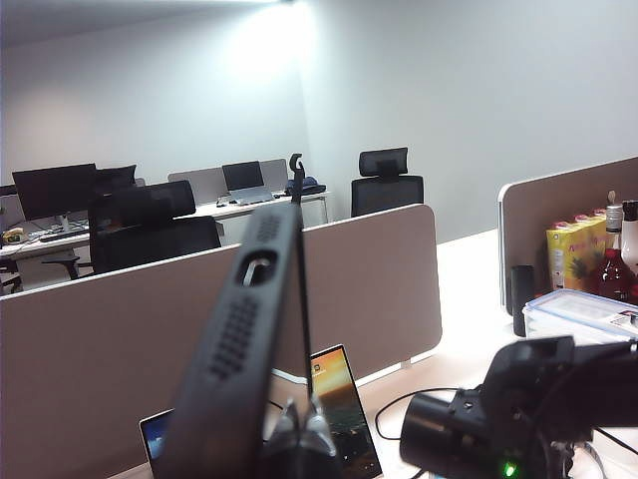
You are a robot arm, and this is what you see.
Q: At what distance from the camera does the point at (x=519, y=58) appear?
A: Approximately 2.52 m
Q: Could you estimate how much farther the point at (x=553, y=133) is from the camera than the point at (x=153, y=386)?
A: Approximately 1.70 m
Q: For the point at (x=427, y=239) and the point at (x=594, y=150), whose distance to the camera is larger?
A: The point at (x=594, y=150)
